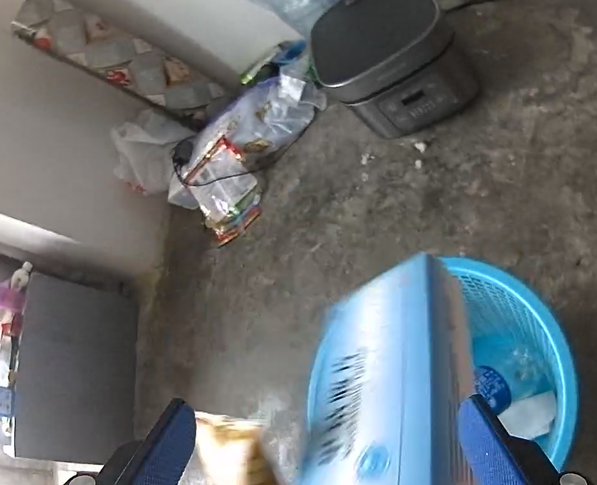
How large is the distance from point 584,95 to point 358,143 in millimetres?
451

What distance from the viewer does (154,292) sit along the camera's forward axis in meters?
1.229

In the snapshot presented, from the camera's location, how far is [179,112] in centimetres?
121.3

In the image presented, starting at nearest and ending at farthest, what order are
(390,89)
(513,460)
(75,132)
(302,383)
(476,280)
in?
(513,460) → (476,280) → (390,89) → (302,383) → (75,132)

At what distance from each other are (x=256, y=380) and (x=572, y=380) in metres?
0.640

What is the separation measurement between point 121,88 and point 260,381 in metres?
0.985

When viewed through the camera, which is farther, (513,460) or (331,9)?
(331,9)

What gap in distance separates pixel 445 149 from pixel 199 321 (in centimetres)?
70.9

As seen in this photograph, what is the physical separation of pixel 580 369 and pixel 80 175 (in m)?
1.331

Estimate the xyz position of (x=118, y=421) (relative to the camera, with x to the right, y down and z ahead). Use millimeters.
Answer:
(-577, 532, 1052)

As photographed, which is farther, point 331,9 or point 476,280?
point 331,9

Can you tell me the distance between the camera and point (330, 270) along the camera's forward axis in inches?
28.36

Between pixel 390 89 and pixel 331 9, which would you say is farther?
pixel 331 9

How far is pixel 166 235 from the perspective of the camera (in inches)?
51.38

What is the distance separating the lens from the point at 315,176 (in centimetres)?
84.7

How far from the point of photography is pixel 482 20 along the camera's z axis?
0.679 meters

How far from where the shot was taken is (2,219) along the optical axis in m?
0.946

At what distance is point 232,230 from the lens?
99.8 cm

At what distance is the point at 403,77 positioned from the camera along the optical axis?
1.804 feet

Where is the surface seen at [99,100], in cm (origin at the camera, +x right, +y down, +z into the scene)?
(-69.1, -51.4, 119.3)

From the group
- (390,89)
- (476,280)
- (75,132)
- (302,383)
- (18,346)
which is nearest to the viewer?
(476,280)

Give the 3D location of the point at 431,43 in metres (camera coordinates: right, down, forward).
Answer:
(0.184, -0.301, 0.505)

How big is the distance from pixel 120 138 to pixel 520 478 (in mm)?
1276
